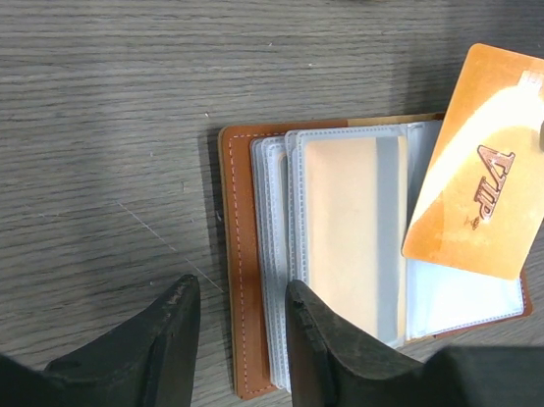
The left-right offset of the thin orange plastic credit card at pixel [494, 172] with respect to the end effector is 4 inches to the right.
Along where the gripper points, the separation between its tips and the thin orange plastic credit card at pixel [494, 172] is 2 inches.
